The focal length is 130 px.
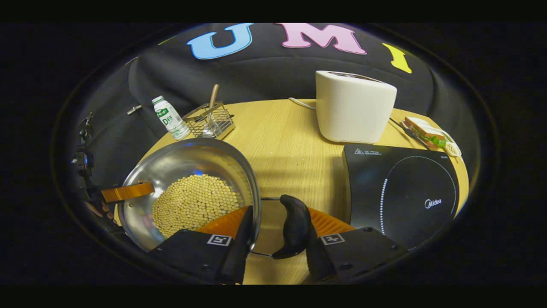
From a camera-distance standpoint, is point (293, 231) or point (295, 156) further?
point (295, 156)

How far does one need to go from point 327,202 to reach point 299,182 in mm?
57

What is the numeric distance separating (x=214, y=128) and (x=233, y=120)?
4.65 inches

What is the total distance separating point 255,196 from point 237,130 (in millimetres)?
270

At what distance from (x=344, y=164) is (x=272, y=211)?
130 millimetres

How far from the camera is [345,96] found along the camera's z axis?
0.147 meters

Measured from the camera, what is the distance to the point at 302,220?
103 mm

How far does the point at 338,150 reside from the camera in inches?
9.28

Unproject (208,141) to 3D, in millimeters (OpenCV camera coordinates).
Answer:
(-104, -42, 185)

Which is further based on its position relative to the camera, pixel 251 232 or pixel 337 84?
pixel 337 84

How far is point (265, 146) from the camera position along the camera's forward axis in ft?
0.898

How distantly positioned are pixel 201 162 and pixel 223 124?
15.8cm

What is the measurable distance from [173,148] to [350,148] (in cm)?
31.3

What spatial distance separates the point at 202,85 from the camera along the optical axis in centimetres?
49.7

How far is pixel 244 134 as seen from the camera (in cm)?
32.1

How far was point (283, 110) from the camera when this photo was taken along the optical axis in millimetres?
395

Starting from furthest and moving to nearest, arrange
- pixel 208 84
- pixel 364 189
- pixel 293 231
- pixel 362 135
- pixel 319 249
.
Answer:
1. pixel 208 84
2. pixel 362 135
3. pixel 364 189
4. pixel 293 231
5. pixel 319 249

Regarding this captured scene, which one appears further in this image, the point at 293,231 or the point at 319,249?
the point at 293,231

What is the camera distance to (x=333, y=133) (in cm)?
22.5

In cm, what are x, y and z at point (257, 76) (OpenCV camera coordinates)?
(-8.2, -49.2, 48.7)

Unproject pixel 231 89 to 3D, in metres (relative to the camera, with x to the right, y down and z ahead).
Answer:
(-0.230, -0.462, 0.559)

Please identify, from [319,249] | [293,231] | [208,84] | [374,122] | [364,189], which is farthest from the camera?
[208,84]

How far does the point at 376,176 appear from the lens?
130 millimetres
